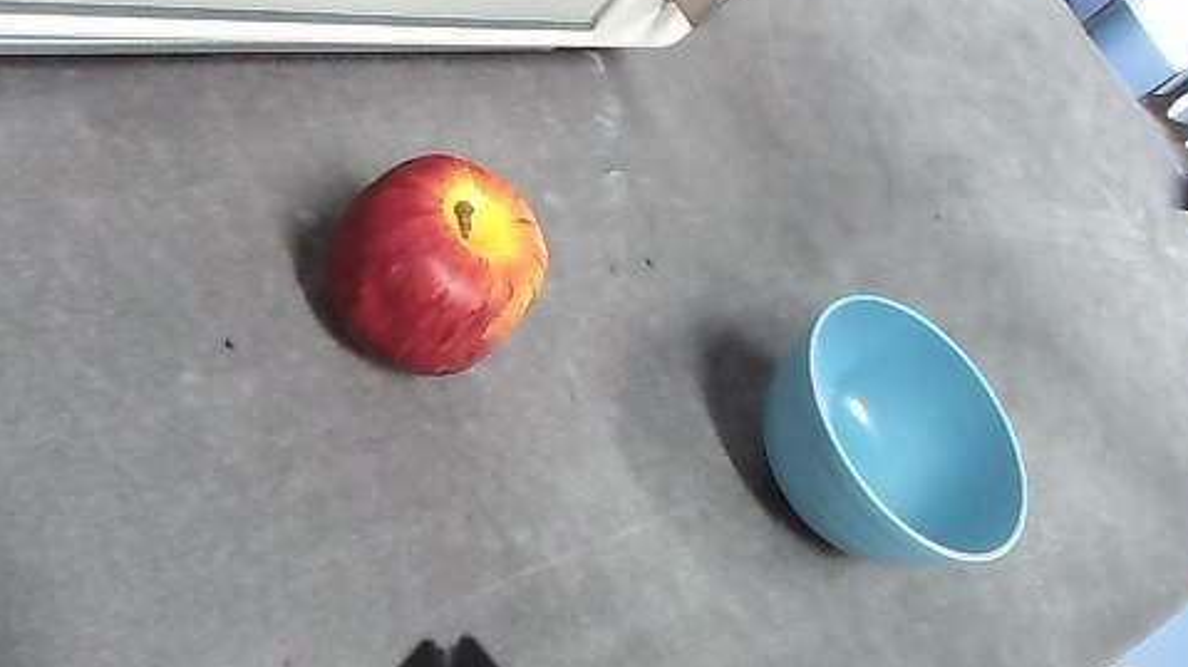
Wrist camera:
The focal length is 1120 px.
Planning a pinch grasp on the apple at (x=437, y=264): how wide is it, in inches? No need to be exact. Answer in a sentence.
Answer:
I'd put it at 3 in.
depth check: the empty blue bowl at (x=896, y=430) vs the apple at (x=437, y=264), which is farther
Answer in a sentence.
Answer:
That would be the empty blue bowl.
For the log: distance between the empty blue bowl at (x=896, y=430) and the apple at (x=437, y=264), in inches? No need to be exact. Tell me briefly.
Answer:
Just about 11 in.
